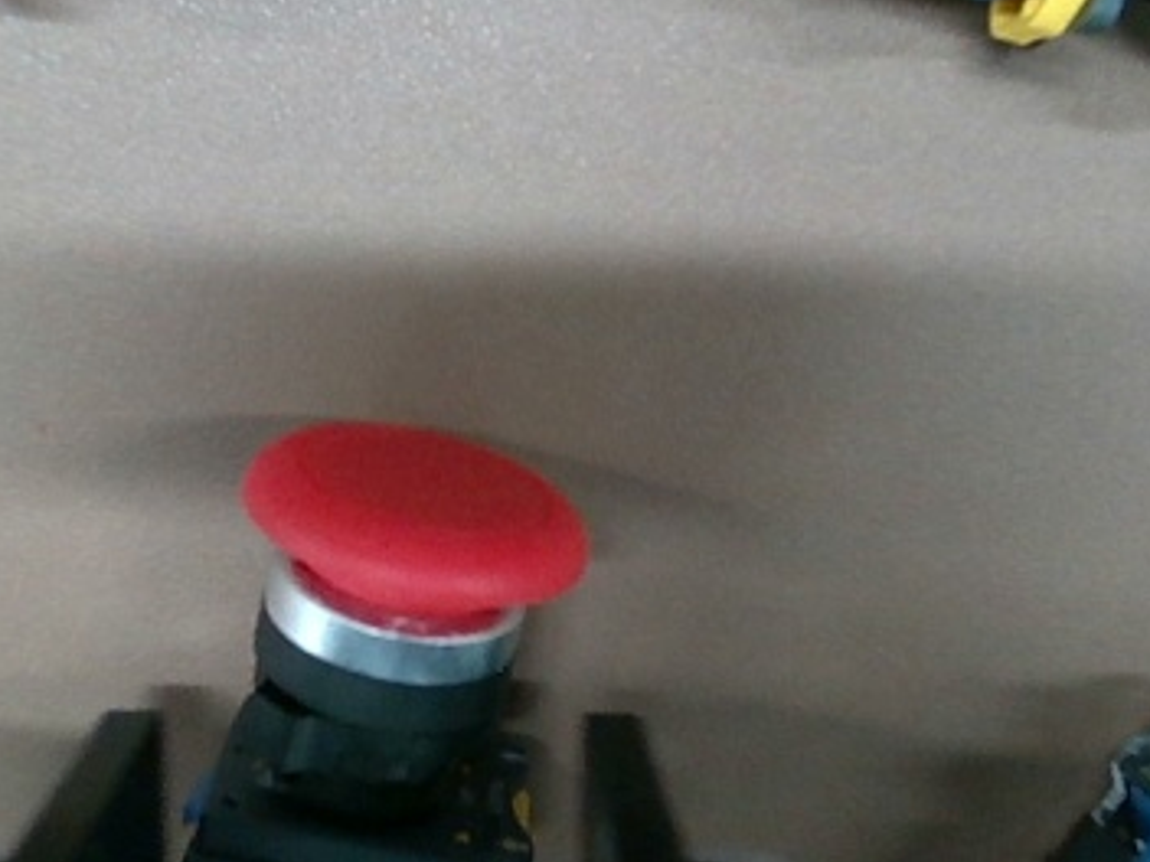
Input: How far off is the red-capped button @ (419, 524) from whoever took this picture in cm? Answer in a sentence.
Output: The depth is 12.4 cm.
Input: Measure longest side of the red-capped button @ (419, 524). In cm, please. Tell me briefly.
Output: Best guess, 3.5 cm.
